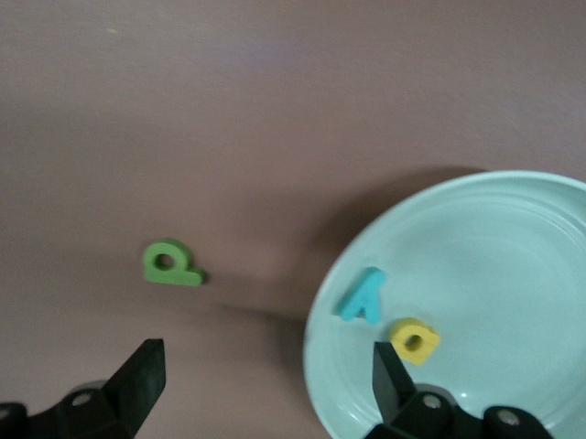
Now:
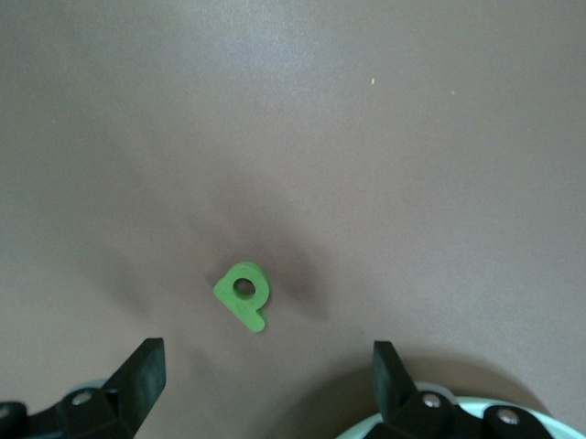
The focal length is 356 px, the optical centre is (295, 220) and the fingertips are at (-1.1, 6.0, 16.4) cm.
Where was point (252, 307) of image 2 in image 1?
[181, 270]
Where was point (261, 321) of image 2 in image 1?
[196, 275]
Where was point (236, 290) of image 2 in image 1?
[161, 266]
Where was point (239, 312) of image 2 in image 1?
[174, 280]
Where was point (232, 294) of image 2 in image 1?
[159, 272]
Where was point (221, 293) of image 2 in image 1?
[150, 276]
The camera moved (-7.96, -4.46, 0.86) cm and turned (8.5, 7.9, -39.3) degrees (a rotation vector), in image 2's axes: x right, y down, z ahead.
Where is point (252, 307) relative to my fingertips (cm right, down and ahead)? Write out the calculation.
Match in image 1: (181, 270)
Lens distortion: small
Corrected for the turn = (181, 270) rotated by (-8.5, -7.9, 39.3) degrees = (101, 218)
Disparity in x = 101 - 252 = -151 px
Pixels from centre = 101 - 295 = -194 px
Depth = (focal length * move right - pixels from centre * move ahead) / disparity = (356 * (-7.96) - (-194) * 0.86) / (-151) = (-2833.76 - (-166.84)) / (-151) = -2666.92 / (-151) = 17.7 cm
Right of the camera = (x - centre x) * depth / focal length = (252 - 295) * 17.7 / 356 = -2.1 cm
Down from the camera = (y - centre y) * depth / focal length = (307 - 220) * 17.7 / 356 = 4.3 cm
Offset = (right, down, depth) - fingertips = (-2.1, 4.3, 17.7) - (-1.1, 6.0, 16.4) = (-1.0, -1.7, 1.3) cm
Would closing now pinch that exact spot? maybe
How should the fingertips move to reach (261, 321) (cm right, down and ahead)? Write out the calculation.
Match in image 1: (196, 275)
Lens distortion: small
Corrected for the turn = (196, 275) rotated by (-8.5, -7.9, 39.3) degrees = (110, 232)
Disparity in x = 110 - 261 = -151 px
Pixels from centre = 110 - 295 = -185 px
Depth = (focal length * move right - pixels from centre * move ahead) / disparity = (356 * (-7.96) - (-185) * 0.86) / (-151) = (-2833.76 - (-159.1)) / (-151) = -2674.66 / (-151) = 17.7 cm
Right of the camera = (x - centre x) * depth / focal length = (261 - 295) * 17.7 / 356 = -1.7 cm
Down from the camera = (y - centre y) * depth / focal length = (321 - 220) * 17.7 / 356 = 5.0 cm
Offset = (right, down, depth) - fingertips = (-1.7, 5.0, 17.7) - (-1.1, 6.0, 16.4) = (-0.6, -1.0, 1.3) cm
Would closing now pinch that exact spot? maybe
